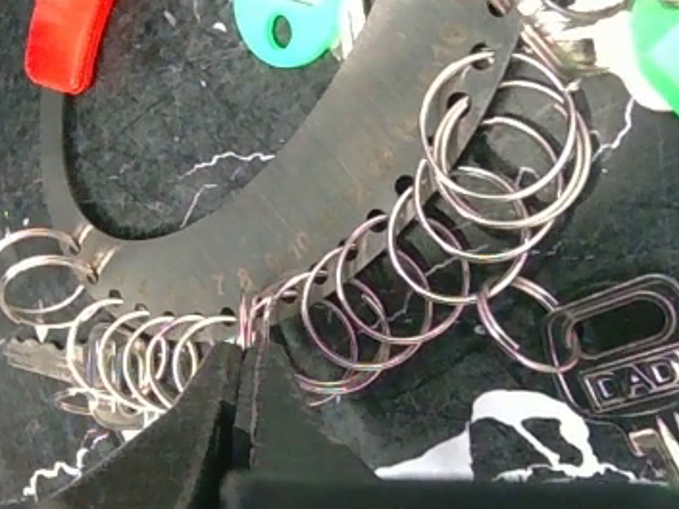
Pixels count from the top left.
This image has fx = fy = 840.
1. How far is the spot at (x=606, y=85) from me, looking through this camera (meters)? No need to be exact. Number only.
0.12
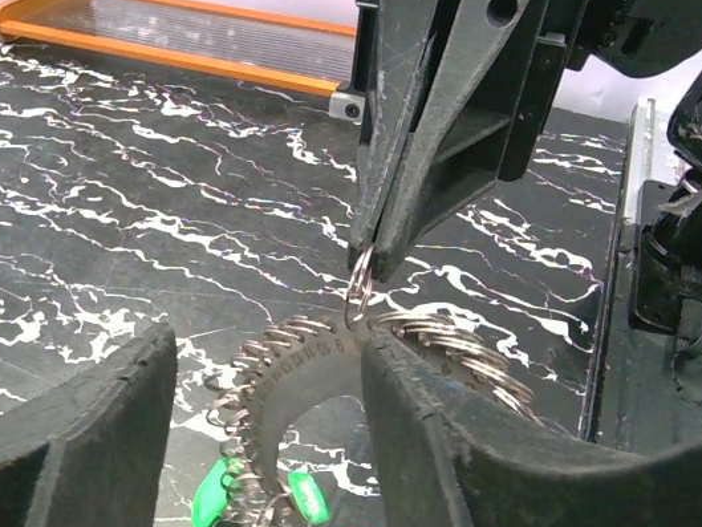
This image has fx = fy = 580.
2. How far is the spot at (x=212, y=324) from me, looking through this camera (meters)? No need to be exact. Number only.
0.36
